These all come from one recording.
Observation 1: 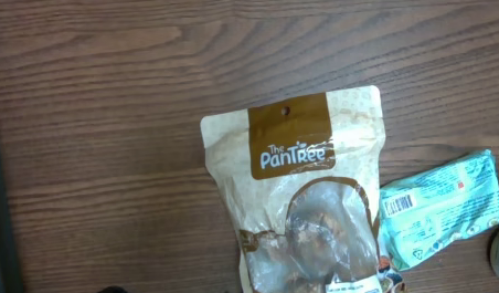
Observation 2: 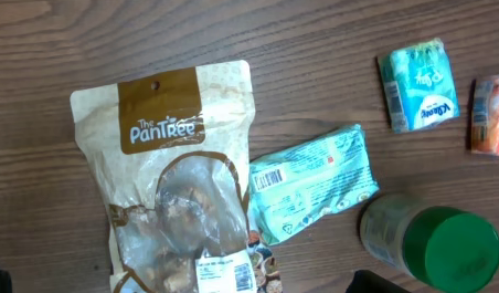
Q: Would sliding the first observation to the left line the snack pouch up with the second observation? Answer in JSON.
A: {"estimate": "yes"}
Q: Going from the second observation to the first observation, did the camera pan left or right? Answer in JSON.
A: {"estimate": "left"}
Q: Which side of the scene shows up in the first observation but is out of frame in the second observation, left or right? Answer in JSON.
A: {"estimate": "left"}
